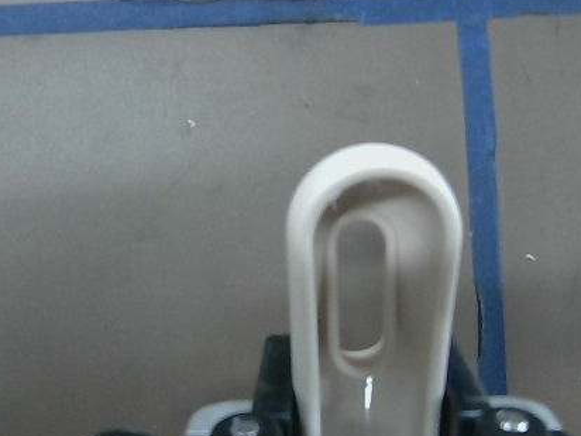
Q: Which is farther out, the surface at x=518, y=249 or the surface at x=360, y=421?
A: surface at x=518, y=249
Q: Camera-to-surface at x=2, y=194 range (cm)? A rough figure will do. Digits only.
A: 22
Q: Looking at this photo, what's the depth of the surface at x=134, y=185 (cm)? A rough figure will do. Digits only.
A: 22
